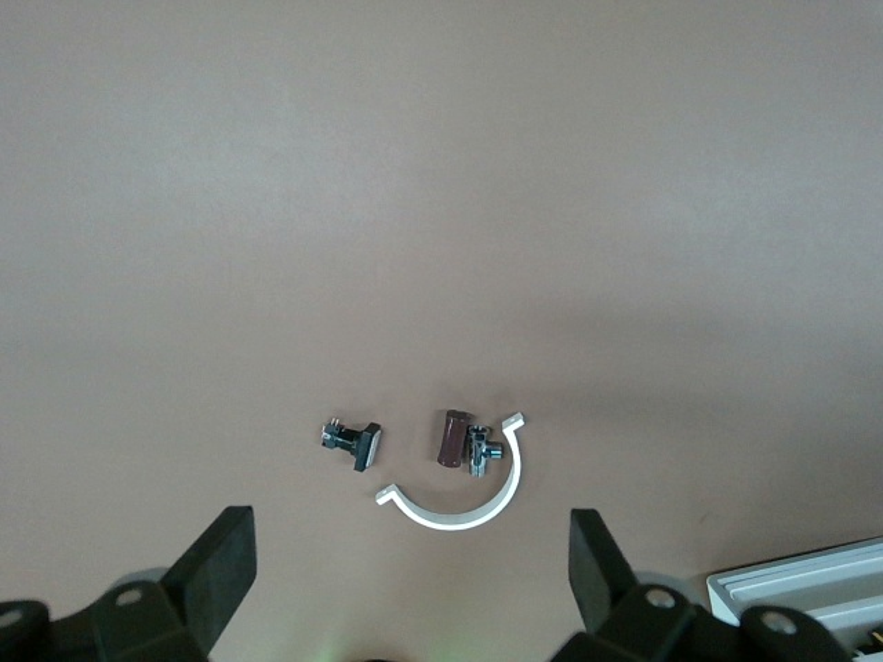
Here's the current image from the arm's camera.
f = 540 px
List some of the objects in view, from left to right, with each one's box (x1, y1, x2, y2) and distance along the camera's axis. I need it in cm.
white curved plastic part: [375, 412, 524, 531], 64.2 cm
brown cylindrical part: [437, 410, 472, 468], 61.0 cm

